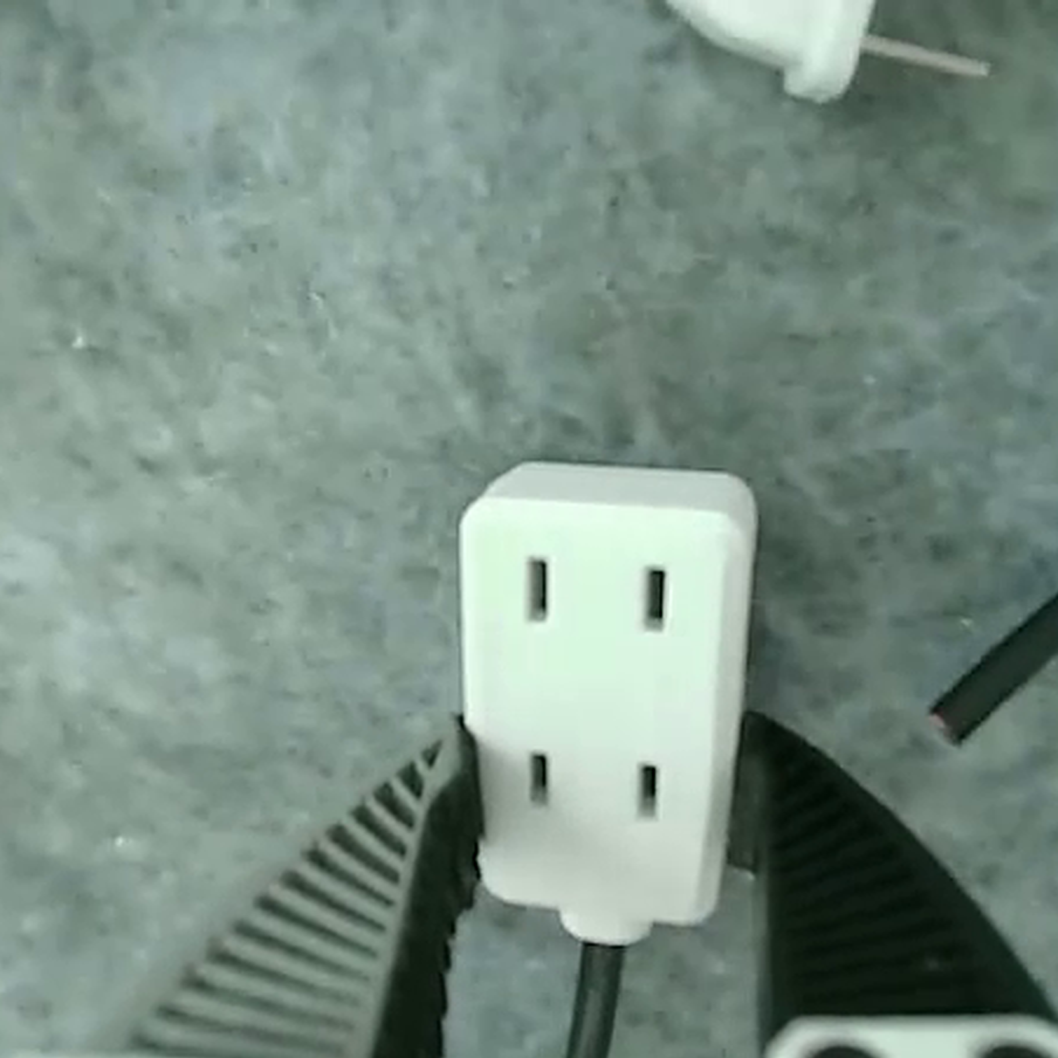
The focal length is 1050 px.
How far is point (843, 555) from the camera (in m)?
0.129
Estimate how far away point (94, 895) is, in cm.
13.3
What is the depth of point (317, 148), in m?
0.112
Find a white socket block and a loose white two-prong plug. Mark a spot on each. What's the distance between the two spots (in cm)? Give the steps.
White socket block: pixel (609, 679), depth ≈ 10.9 cm
Loose white two-prong plug: pixel (785, 36), depth ≈ 10.3 cm
Difference across the image ≈ 6.6 cm
Depth difference = 10.9 − 10.3 = 0.6 cm
Straight-line distance = √(difference across the image² + depth difference²) = √(6.6² + 0.6²) = 6.6 cm
